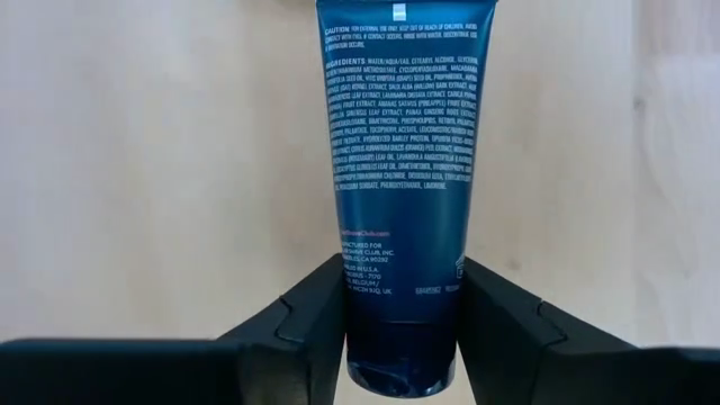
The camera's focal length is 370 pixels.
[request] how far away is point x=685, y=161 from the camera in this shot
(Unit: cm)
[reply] I'd estimate 13.8 cm.
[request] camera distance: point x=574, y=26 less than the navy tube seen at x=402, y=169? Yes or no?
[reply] No
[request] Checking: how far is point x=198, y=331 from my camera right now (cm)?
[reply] Around 14.5 cm.
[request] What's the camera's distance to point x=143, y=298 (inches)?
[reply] Looks like 5.6 in.
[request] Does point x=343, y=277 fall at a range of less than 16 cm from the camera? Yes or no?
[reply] Yes
